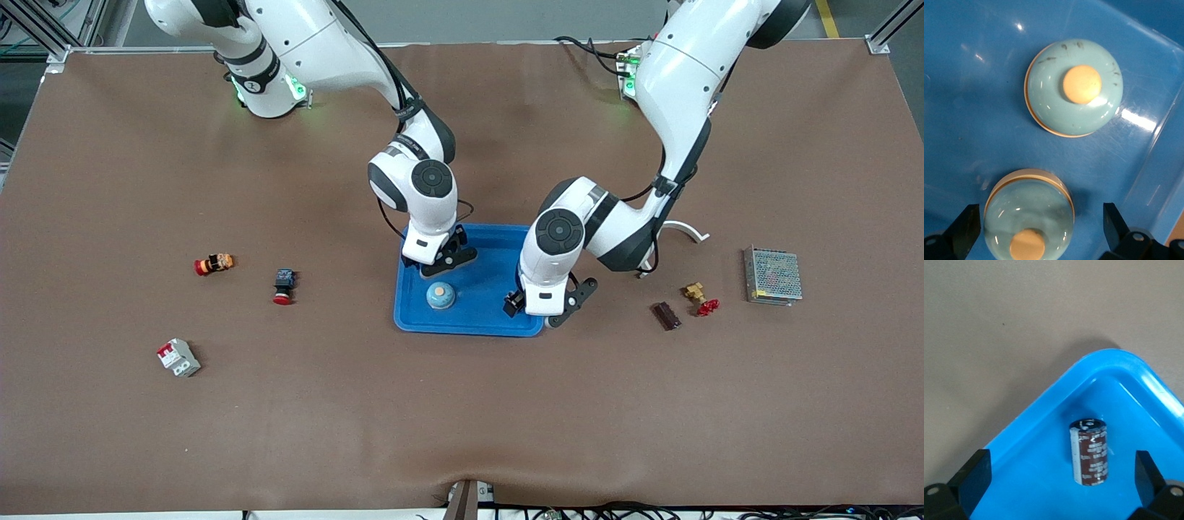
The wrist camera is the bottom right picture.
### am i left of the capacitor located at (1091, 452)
yes

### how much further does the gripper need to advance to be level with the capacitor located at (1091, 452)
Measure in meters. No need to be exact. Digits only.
0.02

